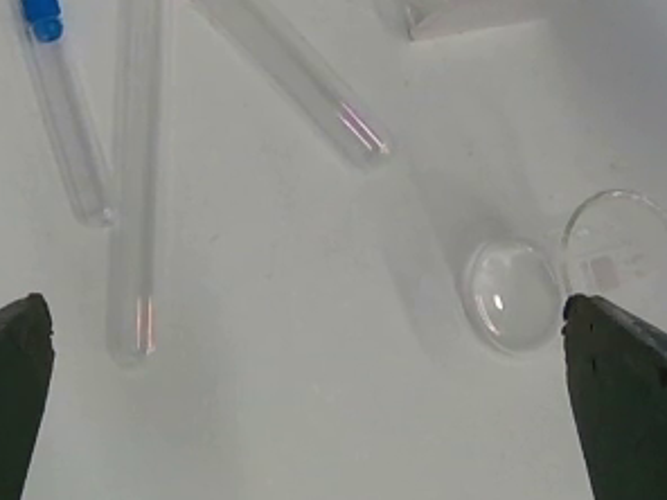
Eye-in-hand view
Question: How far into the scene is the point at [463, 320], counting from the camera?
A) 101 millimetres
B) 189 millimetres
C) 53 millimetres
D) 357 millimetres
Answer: D

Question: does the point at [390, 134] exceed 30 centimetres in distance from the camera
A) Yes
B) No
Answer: A

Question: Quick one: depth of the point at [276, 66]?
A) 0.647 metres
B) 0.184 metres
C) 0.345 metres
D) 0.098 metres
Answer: C

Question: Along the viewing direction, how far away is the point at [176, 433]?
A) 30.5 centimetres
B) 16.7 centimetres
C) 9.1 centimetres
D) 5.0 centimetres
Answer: A

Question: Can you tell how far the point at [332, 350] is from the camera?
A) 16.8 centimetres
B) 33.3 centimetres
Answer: B

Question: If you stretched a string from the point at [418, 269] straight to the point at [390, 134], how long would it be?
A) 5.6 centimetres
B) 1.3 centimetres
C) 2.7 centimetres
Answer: A

